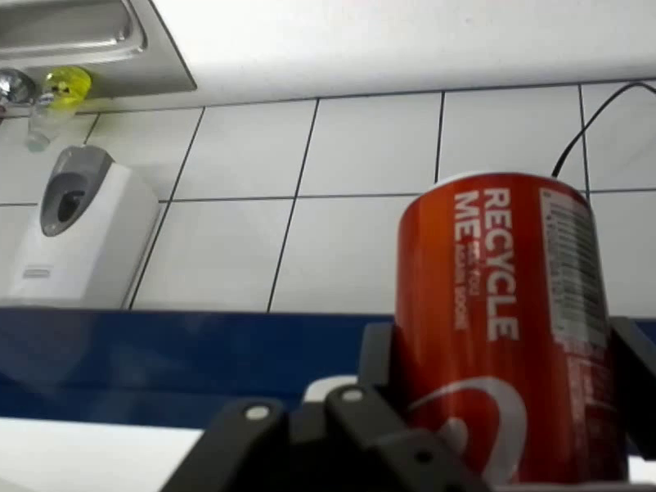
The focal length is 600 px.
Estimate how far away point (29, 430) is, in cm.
36.8
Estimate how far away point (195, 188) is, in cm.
91.5
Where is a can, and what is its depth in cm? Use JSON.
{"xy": [496, 270], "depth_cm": 14.0}
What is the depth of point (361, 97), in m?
0.96
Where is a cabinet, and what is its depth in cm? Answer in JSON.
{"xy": [102, 351], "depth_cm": 36.6}
